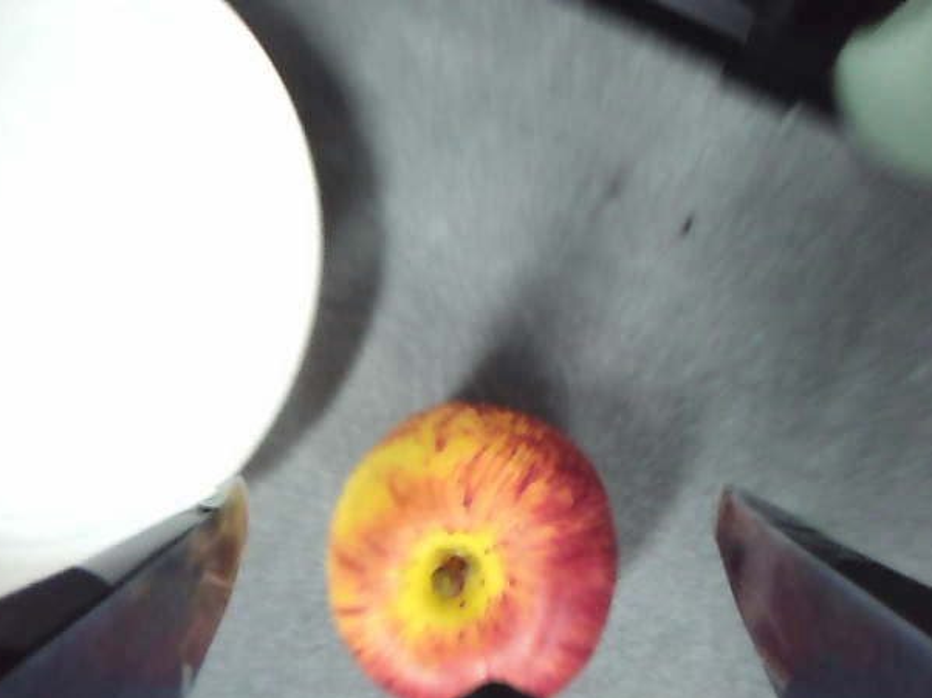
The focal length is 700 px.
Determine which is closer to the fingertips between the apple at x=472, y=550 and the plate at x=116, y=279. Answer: The apple is nearer.
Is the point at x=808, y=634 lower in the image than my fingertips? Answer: Yes.
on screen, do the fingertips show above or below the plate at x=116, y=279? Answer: In the shot, the fingertips are below the plate at x=116, y=279.
